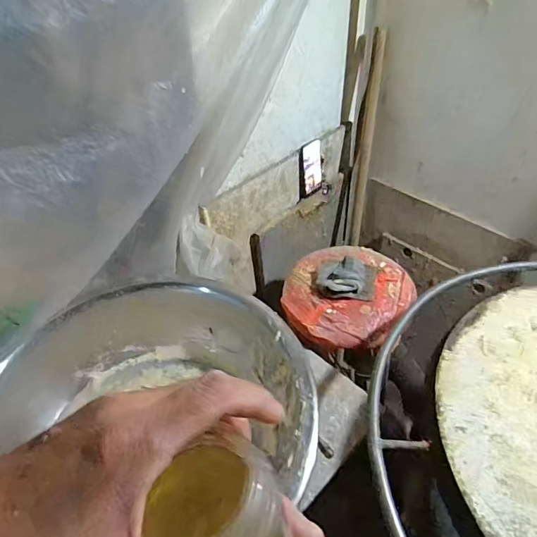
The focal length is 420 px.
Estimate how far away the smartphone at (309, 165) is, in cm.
121.1
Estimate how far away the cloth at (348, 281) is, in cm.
101.1
